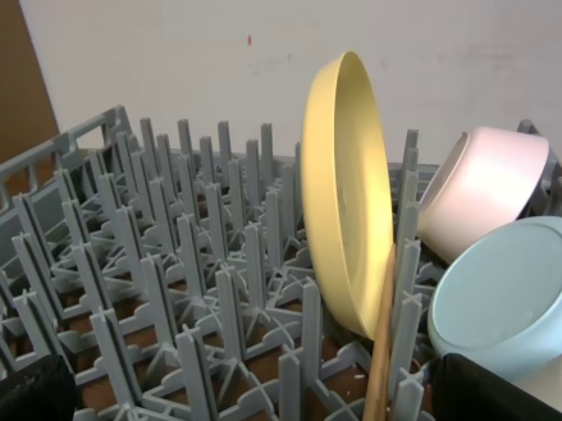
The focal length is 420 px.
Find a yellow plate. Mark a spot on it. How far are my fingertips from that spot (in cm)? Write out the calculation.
Where the fingertips would meet: pixel (243, 377), depth ≈ 9.5 cm
Yellow plate: pixel (339, 243), depth ≈ 20.5 cm
Forward = object depth - fingertip depth = 20.5 - 9.5 = 11.0 cm
Right of the fingertips ≈ 4.6 cm
Down from the fingertips ≈ -2.7 cm
Distance = √(forward² + right² + down²) = √(11.0² + 4.6² + (-2.7)²) = 12.2 cm
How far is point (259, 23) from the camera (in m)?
0.551
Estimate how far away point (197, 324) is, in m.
0.328
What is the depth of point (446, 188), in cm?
31.3
